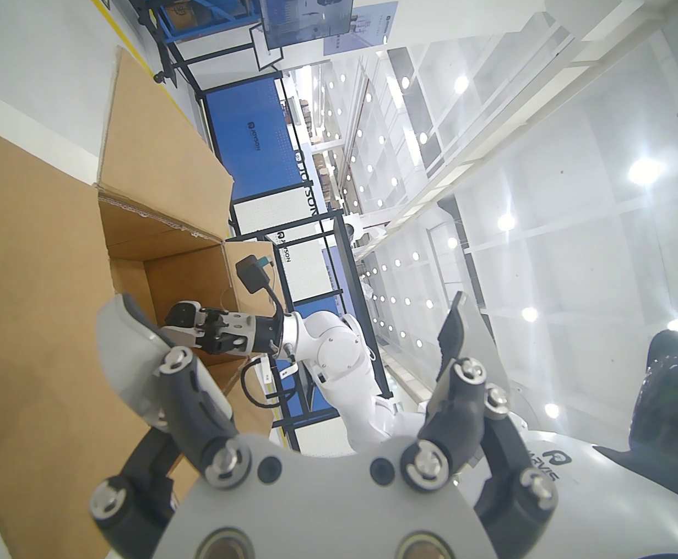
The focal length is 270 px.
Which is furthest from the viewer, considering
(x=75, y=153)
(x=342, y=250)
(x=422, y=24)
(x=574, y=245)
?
(x=574, y=245)

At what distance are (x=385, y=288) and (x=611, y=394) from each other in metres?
4.64

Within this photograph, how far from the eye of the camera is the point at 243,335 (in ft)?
1.17

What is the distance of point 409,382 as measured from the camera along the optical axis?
598.8 centimetres

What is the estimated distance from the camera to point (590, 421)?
3851mm

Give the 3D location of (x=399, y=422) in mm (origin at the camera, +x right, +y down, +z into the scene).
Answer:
(116, 273, 497)

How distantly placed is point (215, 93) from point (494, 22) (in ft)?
11.67

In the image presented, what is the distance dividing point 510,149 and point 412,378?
16.089 feet

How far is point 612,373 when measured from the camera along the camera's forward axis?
352.2 centimetres

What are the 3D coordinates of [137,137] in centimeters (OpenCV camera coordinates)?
(-18.2, -12.9, 22.4)

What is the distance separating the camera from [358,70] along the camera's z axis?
16.333 ft

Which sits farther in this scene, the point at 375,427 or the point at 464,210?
the point at 464,210

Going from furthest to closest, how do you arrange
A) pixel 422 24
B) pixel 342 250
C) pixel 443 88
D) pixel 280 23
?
pixel 443 88 > pixel 422 24 > pixel 280 23 > pixel 342 250

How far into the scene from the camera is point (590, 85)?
3127mm

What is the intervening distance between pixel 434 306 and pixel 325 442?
412.4cm

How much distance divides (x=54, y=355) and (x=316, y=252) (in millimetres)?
3179

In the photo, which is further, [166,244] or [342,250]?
[342,250]

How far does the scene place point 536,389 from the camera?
4373 millimetres

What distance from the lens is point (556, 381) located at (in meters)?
4.13

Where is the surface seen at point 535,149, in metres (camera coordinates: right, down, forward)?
(2.937, -1.936, 3.913)

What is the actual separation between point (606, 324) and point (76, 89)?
18.499 ft

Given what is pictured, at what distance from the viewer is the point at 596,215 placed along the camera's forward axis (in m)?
3.39

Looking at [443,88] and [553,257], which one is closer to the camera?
[553,257]
